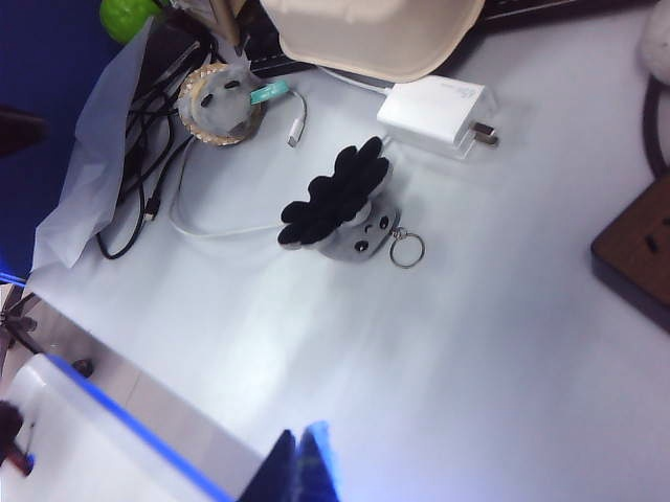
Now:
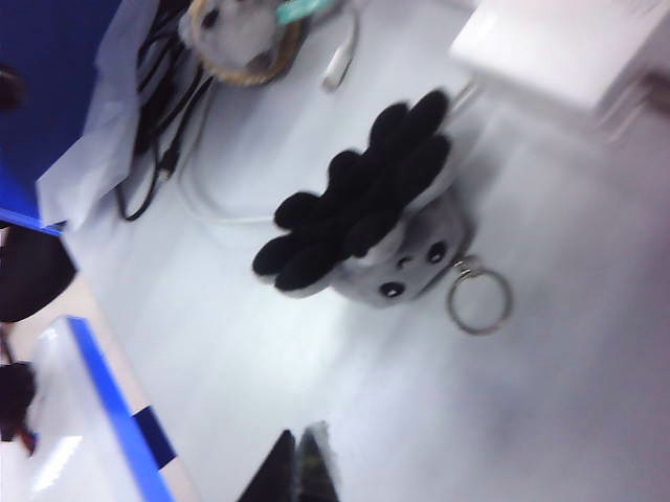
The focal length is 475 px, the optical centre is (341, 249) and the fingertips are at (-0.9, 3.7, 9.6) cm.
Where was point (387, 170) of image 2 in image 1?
[353, 178]
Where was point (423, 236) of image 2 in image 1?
[377, 212]
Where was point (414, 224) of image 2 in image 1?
[373, 204]
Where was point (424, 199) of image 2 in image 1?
[377, 191]
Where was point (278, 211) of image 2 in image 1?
[283, 213]
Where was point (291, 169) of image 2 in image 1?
[266, 198]
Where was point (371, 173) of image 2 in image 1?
[342, 182]
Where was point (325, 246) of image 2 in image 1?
[325, 220]
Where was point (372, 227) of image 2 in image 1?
[354, 203]
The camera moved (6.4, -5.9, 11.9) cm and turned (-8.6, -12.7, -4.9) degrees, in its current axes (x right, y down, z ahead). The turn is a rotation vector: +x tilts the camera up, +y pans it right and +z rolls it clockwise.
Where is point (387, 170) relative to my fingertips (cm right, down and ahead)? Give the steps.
In image 1: (353, 178)
Lens distortion: small
With the camera's turn undone = (353, 178) rotated by (8.6, 12.7, 4.9) degrees = (473, 105)
Disparity in x = 473 - 387 = 86 px
Pixels from centre = 473 - 341 = 132 px
Depth = (focal length * move right - pixels from centre * move ahead) / disparity = (475 * 6.4 - 132 * 11.9) / 86 = (3040 - 1570.8) / 86 = 1469.2 / 86 = 17.1 cm
Right of the camera = (x - centre x) * depth / focal length = (387 - 341) * 17.1 / 475 = 1.7 cm
Down from the camera = (y - centre y) * depth / focal length = (170 - 249) * 17.1 / 475 = -2.8 cm
Offset = (right, down, depth) - fingertips = (1.7, -2.8, 17.1) - (-0.9, 3.7, 9.6) = (2.6, -6.5, 7.5) cm
Between the fingers? no
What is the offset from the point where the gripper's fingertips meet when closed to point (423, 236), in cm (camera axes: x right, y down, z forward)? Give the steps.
In image 1: (377, 212)
Lens distortion: small
With the camera's turn undone = (377, 212) rotated by (8.6, 12.7, 4.9) degrees = (495, 144)
Disparity in y = 144 - 236 = -92 px
Pixels from centre = 144 - 249 = -105 px
Depth = (focal length * move down - pixels from centre * move ahead) / disparity = (475 * (-5.9) - (-105) * 11.9) / (-92) = (-2802.5 - (-1249.5)) / (-92) = -1553 / (-92) = 16.9 cm
Right of the camera = (x - centre x) * depth / focal length = (423 - 341) * 16.9 / 475 = 2.9 cm
Down from the camera = (y - centre y) * depth / focal length = (236 - 249) * 16.9 / 475 = -0.5 cm
Offset = (right, down, depth) - fingertips = (2.9, -0.5, 16.9) - (-0.9, 3.7, 9.6) = (3.8, -4.2, 7.3) cm
Between the fingers? no
